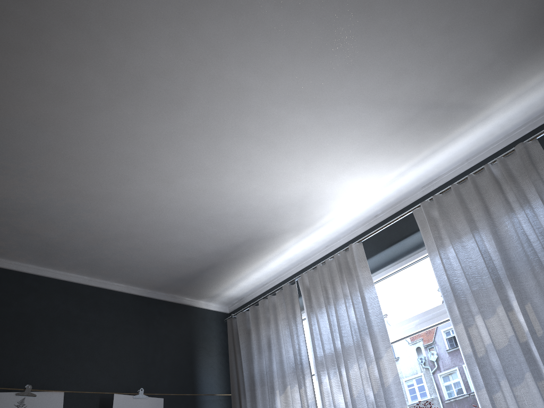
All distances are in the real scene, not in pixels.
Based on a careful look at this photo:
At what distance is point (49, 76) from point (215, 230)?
5.25 feet

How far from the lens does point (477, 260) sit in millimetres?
2689

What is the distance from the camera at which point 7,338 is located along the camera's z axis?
3200 mm

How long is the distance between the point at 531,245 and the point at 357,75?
1260 mm

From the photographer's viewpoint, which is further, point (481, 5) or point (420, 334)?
point (420, 334)

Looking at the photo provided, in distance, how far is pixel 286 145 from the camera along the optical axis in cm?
277

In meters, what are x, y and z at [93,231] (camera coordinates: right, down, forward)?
(-1.23, 0.14, 3.26)

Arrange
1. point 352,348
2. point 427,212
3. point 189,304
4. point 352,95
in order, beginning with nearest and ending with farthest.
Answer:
point 352,95
point 427,212
point 352,348
point 189,304

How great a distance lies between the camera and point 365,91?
8.16 feet

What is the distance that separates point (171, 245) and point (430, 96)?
2.08 metres

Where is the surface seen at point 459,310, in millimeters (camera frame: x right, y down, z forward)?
(1045, 553, 2629)

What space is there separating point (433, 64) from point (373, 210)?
4.29 feet

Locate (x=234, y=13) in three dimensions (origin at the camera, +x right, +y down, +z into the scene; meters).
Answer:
(-0.16, -0.85, 2.02)

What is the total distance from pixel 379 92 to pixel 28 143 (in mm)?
1882

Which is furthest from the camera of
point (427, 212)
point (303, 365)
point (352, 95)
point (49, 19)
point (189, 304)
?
point (189, 304)

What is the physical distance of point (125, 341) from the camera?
12.3ft

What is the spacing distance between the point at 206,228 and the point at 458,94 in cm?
187

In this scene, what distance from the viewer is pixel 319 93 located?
246 cm

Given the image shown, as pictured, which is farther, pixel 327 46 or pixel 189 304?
pixel 189 304

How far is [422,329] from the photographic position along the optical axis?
3.22 metres

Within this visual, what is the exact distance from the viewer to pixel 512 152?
271 centimetres

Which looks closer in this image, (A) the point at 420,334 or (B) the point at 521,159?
(B) the point at 521,159

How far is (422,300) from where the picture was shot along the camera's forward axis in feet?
10.8
